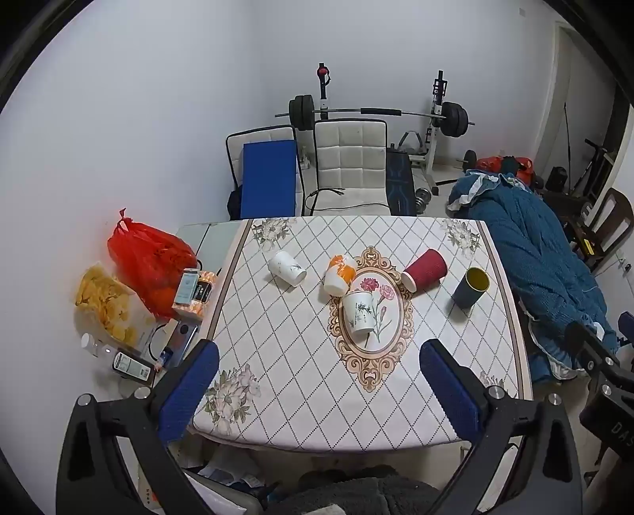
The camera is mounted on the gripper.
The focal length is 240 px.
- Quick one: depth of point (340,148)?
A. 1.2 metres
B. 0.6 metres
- A.
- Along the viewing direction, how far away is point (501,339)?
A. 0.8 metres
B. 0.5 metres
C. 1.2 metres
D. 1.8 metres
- B.
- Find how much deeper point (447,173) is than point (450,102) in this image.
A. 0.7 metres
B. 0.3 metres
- A.
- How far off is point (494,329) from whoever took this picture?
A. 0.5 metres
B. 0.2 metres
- A.
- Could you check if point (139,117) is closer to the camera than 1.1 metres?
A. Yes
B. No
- A.
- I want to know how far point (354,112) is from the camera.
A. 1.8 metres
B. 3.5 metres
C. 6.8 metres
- A.
